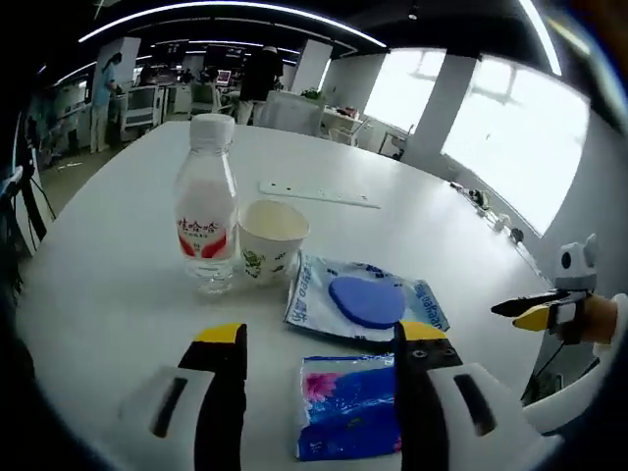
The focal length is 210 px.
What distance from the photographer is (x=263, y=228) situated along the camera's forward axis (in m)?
0.22

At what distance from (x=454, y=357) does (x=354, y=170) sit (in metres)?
0.68

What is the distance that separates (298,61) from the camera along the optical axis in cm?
406.5

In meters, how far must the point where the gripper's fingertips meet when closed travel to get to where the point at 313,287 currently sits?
0.12

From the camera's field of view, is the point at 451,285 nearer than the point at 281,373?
No

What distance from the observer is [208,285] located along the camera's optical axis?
18.9 centimetres

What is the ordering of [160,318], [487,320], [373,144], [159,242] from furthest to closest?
[373,144] → [487,320] → [159,242] → [160,318]

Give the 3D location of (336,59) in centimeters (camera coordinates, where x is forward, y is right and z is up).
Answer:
(453.0, 46.8, 518.6)

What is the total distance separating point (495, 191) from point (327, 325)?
8.196ft

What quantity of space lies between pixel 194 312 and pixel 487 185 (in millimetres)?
2642

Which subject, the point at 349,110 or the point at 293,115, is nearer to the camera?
the point at 293,115

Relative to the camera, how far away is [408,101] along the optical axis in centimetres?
278.8

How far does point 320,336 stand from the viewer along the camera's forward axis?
20.5cm

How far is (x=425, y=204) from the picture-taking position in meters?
0.66

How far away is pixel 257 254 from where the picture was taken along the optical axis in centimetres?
19.3

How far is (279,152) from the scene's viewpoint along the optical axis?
0.60m

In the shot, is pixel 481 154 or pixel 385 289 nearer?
pixel 385 289

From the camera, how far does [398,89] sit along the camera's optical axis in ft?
9.63

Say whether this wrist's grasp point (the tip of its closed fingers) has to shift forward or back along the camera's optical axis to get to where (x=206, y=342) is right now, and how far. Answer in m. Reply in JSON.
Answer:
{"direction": "back", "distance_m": 0.044}

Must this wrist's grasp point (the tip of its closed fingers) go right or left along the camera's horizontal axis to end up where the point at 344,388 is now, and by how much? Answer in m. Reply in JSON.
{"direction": "right", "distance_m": 0.024}

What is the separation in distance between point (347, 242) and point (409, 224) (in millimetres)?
231

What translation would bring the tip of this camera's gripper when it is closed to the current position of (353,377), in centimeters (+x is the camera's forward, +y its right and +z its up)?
(2.8, 3.3, -7.9)

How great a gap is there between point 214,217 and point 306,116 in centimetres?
153.4

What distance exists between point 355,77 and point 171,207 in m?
5.43

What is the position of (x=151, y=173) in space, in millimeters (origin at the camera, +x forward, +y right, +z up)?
(330, -372, 134)

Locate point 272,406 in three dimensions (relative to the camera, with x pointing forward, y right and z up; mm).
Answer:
(131, -42, -152)

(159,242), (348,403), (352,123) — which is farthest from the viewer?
(352,123)
